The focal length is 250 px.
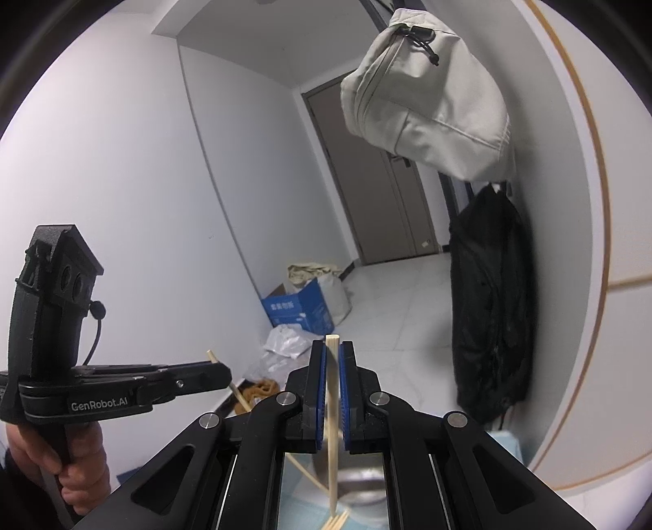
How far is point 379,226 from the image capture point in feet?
8.146

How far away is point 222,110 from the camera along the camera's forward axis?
51.44 inches

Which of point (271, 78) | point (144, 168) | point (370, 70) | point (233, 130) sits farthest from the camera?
point (271, 78)

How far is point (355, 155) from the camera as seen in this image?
2.236 metres

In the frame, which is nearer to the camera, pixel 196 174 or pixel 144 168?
pixel 144 168

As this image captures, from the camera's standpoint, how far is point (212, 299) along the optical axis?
3.923ft

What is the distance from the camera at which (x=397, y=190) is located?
2234 mm

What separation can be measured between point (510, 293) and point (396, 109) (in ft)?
0.958

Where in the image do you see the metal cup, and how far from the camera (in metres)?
[358, 485], 0.215 metres

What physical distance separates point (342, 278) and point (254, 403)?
5.383ft

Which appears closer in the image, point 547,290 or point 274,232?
point 547,290

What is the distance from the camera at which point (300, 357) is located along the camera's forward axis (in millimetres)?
1248

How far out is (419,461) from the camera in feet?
0.168

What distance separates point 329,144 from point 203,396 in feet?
7.872

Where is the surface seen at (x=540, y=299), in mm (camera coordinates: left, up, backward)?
(-315, -26, -288)

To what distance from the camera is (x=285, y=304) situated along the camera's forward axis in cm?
142.5

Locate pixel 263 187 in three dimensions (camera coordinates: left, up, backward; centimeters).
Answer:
(49.9, 67.3, -164.4)

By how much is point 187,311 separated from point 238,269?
416 millimetres
